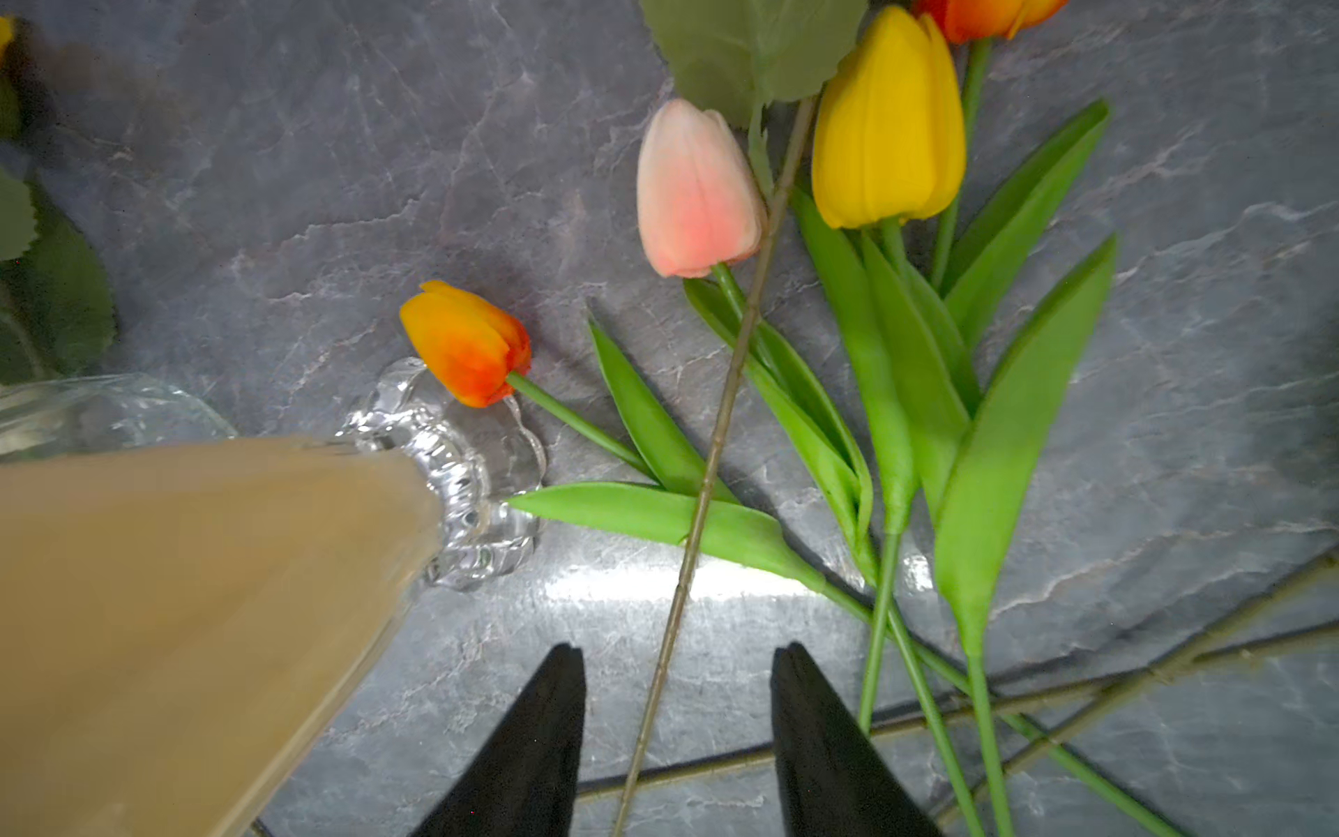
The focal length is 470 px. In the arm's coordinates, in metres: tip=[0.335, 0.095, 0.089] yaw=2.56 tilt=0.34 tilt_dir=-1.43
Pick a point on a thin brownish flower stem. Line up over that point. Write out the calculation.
Thin brownish flower stem: pixel (715, 464)
Where the gripper would land: (720, 527)
Offset right in the picture: about -0.002 m
Offset up in the picture: about 0.023 m
Picture right, in the arm's axes = (cos(yaw), sin(yaw)) = (cos(2.56), sin(2.56)) = (-0.836, 0.549)
Picture up, in the arm's axes = (-sin(yaw), cos(yaw)) = (-0.549, -0.836)
Move = offset right * picture right + offset up * picture up = -0.002 * (-0.836, 0.549) + 0.023 * (-0.549, -0.836) = (-0.011, -0.020) m
Goal = tip + move = (0.335, 0.095) + (-0.011, -0.020) = (0.324, 0.075) m
Distance to move = sqrt((-0.011)^2 + (-0.020)^2) = 0.023 m
Already lined up (within 0.02 m)? 0.023 >= 0.02, so no
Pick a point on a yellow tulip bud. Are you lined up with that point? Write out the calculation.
Yellow tulip bud: pixel (889, 122)
Where the gripper would land: (720, 527)
Offset right in the picture: about 0.039 m
Offset up in the picture: about 0.107 m
Picture right, in the arm's axes = (cos(yaw), sin(yaw)) = (cos(2.56), sin(2.56)) = (-0.836, 0.549)
Picture up, in the arm's axes = (-sin(yaw), cos(yaw)) = (-0.549, -0.836)
Move = offset right * picture right + offset up * picture up = 0.039 * (-0.836, 0.549) + 0.107 * (-0.549, -0.836) = (-0.091, -0.068) m
Goal = tip + move = (0.335, 0.095) + (-0.091, -0.068) = (0.244, 0.027) m
Distance to move = sqrt((-0.091)^2 + (-0.068)^2) = 0.114 m
Lined up (within 0.02 m)? 0.114 >= 0.02, so no
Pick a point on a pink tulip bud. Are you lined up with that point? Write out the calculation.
Pink tulip bud: pixel (694, 195)
Where the gripper would land: (720, 527)
Offset right in the picture: about -0.008 m
Offset up in the picture: about 0.095 m
Picture right, in the arm's axes = (cos(yaw), sin(yaw)) = (cos(2.56), sin(2.56)) = (-0.836, 0.549)
Picture up, in the arm's axes = (-sin(yaw), cos(yaw)) = (-0.549, -0.836)
Move = offset right * picture right + offset up * picture up = -0.008 * (-0.836, 0.549) + 0.095 * (-0.549, -0.836) = (-0.045, -0.084) m
Goal = tip + move = (0.335, 0.095) + (-0.045, -0.084) = (0.290, 0.011) m
Distance to move = sqrt((-0.045)^2 + (-0.084)^2) = 0.095 m
Lined up (within 0.02 m)? 0.095 >= 0.02, so no
